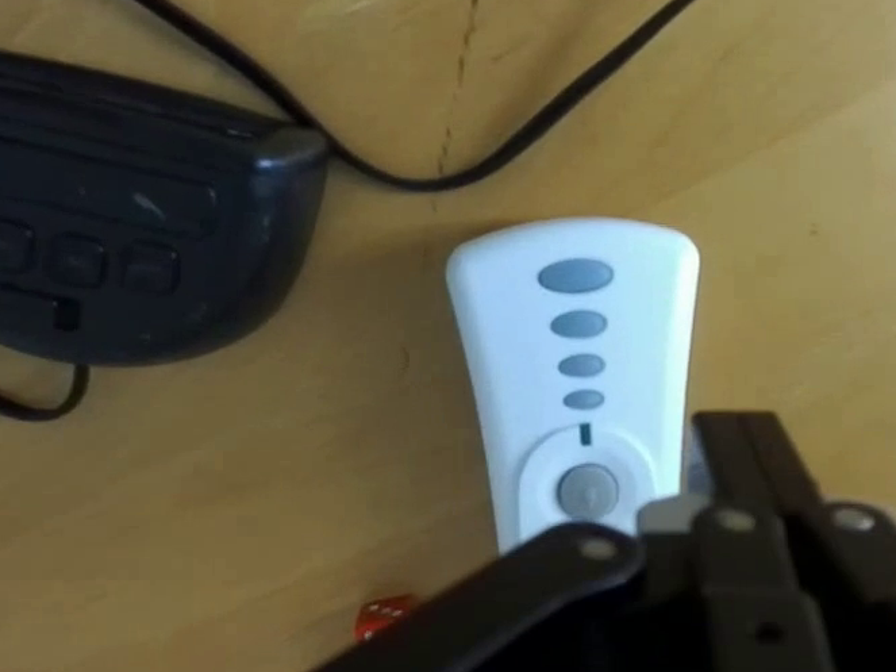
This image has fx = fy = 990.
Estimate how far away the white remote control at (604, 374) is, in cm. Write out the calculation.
True size ≈ 5.2 cm
Endpoints: (475, 394), (686, 363)
Size in pixels = sqrt((686 - 475)^2 + (394 - 363)^2) = 213 px
Distance from the camera = focal length * true size / size in pixels = 990 * 5.2 / 213 = 24.2 cm
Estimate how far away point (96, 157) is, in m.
0.21
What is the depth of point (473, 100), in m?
0.25
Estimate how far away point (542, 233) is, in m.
0.23
